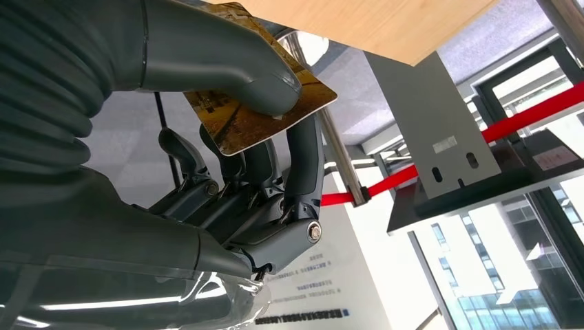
Question: Does the camera see the surface at [409, 132] from a shorter distance than the surface at [365, 150]?
Answer: yes

Question: How much more remote from the camera is the surface at [276, 294] than the surface at [421, 207], in feet? Just the number.
Answer: 9.9

Question: Please identify which of the surface at [360, 196] and the surface at [547, 218] is nearest the camera.
Answer: surface at [360, 196]

Question: Measure the straight-line distance from the surface at [547, 218] to the surface at [409, 132]. Answer in feet. Just the number.
Answer: 9.4

Question: distance from camera to the surface at [386, 171], in feet? Just the number.
Answer: 12.4

Question: What distance is there between the surface at [360, 196] and the surface at [386, 171], in feet? Just the number.
Answer: 8.5

